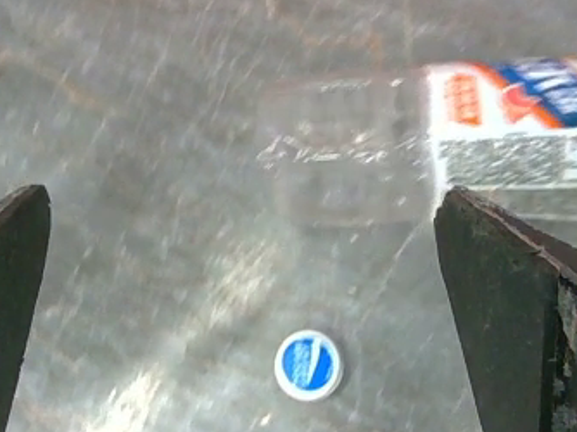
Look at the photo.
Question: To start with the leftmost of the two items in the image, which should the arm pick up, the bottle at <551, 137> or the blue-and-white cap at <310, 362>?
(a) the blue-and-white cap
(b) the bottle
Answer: a

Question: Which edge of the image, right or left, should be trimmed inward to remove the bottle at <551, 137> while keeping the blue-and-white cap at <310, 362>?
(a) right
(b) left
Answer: a

